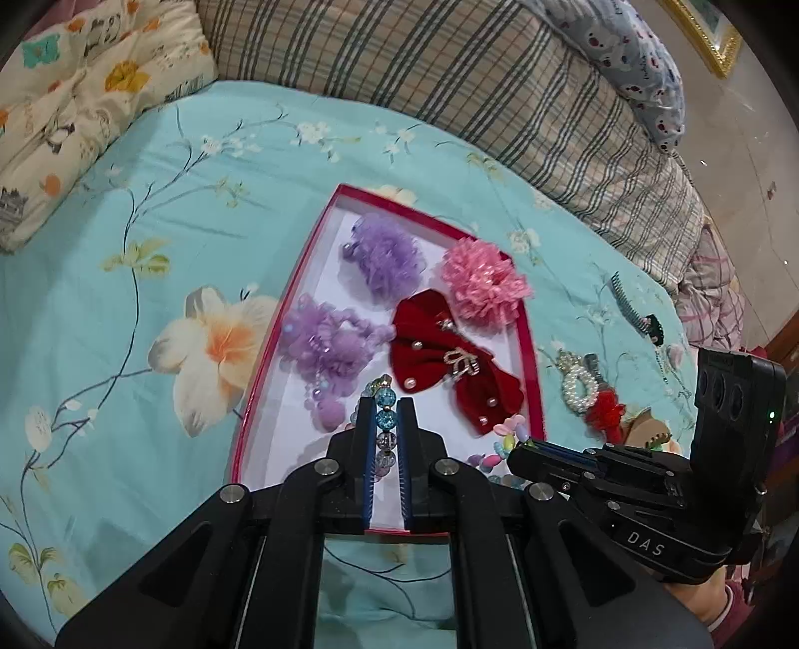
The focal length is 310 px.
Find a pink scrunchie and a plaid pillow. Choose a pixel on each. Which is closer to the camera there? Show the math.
Pink scrunchie: at (485, 285), depth ≈ 27.0 cm
Plaid pillow: at (475, 90), depth ≈ 35.9 cm
Comparison: 27.0 < 35.9
Closer: pink scrunchie
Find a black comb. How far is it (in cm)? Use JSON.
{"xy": [627, 305], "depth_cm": 42.4}
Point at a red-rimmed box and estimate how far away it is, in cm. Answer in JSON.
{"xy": [531, 360], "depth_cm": 25.3}
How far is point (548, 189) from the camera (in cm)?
48.6
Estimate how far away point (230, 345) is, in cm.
18.5
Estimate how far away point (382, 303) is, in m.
0.253
